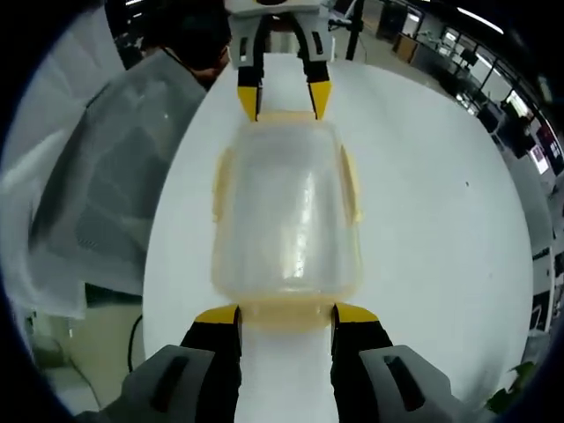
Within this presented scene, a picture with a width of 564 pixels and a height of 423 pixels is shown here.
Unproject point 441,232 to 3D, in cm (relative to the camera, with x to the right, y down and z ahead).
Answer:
(25.1, 2.5, 21.9)

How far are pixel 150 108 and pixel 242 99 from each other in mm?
233

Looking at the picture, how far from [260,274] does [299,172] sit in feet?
0.401

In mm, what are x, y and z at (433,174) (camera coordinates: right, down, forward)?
(278, -79, 262)

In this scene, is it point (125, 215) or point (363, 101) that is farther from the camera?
point (363, 101)

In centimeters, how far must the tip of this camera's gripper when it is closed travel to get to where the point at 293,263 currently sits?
4.6

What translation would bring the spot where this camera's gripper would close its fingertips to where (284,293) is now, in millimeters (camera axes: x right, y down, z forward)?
(-12, 15, 33)

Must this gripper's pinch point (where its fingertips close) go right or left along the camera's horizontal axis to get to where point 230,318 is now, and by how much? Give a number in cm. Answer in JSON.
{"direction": "left", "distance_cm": 4.0}

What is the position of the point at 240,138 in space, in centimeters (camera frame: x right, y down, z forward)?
(-6.7, -11.6, 25.8)

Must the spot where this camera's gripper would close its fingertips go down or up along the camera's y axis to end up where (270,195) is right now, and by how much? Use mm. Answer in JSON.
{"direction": "up", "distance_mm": 78}

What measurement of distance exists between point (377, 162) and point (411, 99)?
0.364m

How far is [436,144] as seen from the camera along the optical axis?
11.76 inches

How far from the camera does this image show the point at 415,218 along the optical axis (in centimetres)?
22.7

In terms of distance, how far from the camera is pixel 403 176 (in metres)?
0.254

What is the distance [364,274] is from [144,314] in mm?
288

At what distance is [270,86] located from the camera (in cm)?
33.9

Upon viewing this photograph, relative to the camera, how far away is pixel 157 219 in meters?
0.220

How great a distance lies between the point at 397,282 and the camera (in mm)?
194

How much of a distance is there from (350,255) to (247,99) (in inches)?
7.67

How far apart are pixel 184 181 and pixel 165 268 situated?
0.418 feet

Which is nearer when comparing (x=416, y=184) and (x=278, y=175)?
(x=278, y=175)

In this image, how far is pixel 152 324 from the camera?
16.6 cm

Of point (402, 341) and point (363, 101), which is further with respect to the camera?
point (363, 101)

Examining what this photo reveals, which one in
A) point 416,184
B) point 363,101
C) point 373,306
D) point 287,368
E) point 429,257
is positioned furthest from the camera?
point 363,101

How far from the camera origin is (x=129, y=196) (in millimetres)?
206

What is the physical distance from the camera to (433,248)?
210 mm

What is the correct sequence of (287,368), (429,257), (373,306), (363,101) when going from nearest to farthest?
(287,368) → (373,306) → (429,257) → (363,101)
